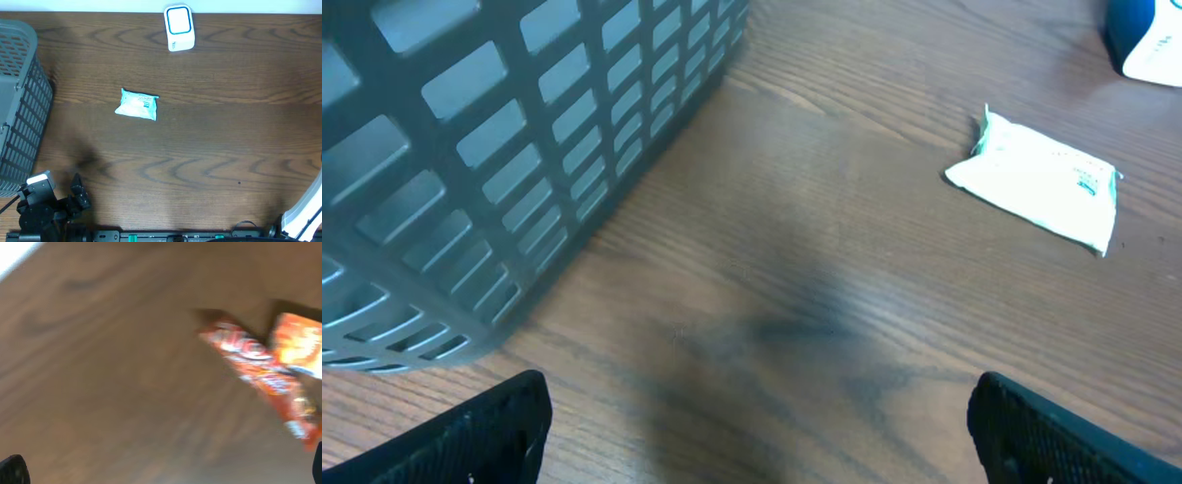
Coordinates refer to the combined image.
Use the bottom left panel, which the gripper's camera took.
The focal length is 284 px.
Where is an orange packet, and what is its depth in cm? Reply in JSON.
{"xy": [311, 346], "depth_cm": 29.2}
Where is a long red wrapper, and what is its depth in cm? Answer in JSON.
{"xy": [261, 376], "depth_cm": 30.5}
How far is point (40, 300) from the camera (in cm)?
36.9
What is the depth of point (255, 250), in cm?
33.3
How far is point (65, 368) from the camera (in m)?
0.361
